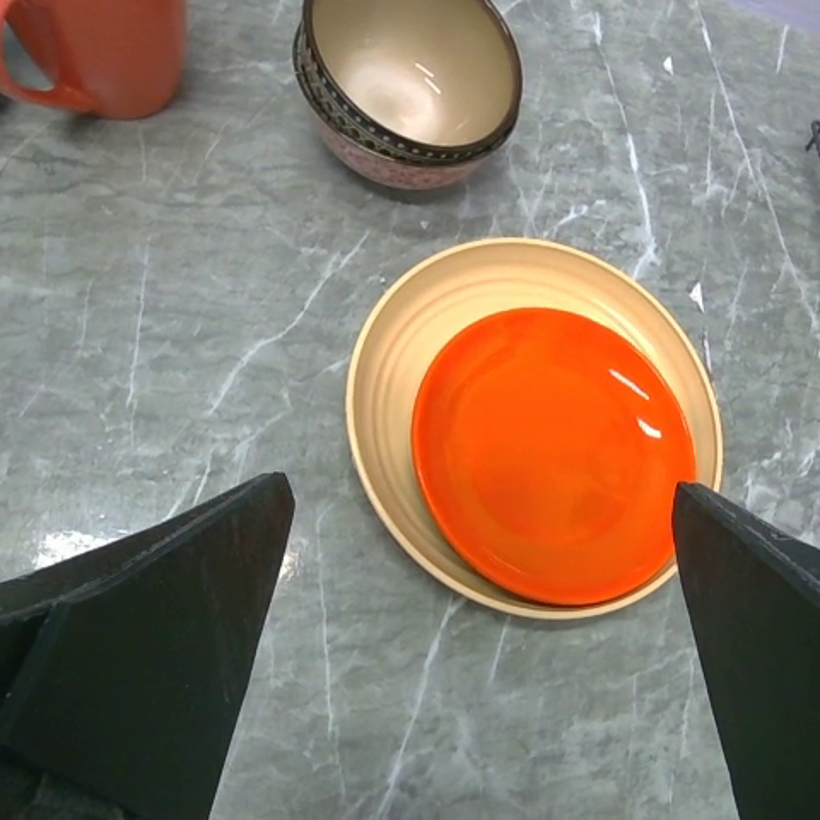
In the pointing direction, the distance still to close between the jaws and the tan plate located at (477,281) is 0.204 m.
In the pointing direction, the distance still to close between the jaws and the orange-red plate located at (552,439) is 0.126 m.
In the pointing direction, the distance still to close between the jaws and the orange mug is 0.233 m.
